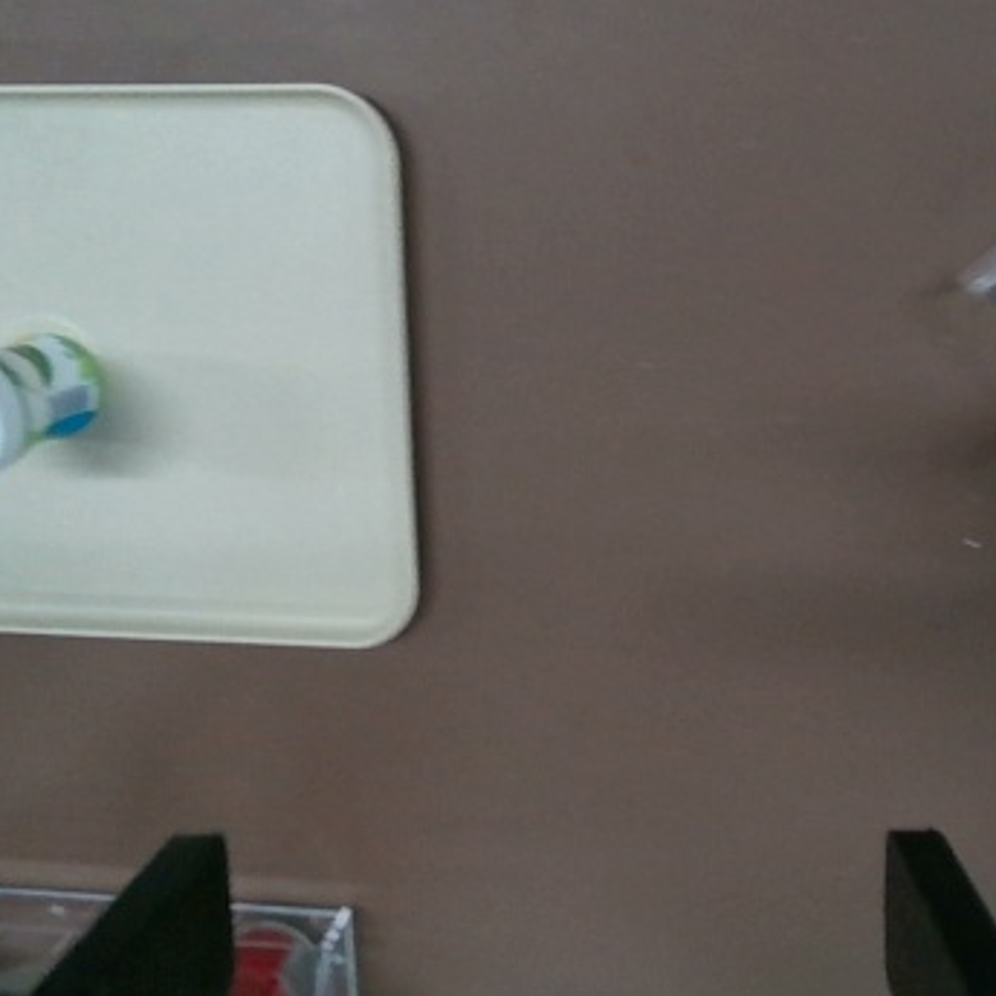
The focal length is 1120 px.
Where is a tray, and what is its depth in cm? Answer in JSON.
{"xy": [247, 487], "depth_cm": 54.7}
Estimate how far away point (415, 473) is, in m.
0.540
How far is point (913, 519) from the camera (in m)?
0.525
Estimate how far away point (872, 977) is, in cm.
59.1
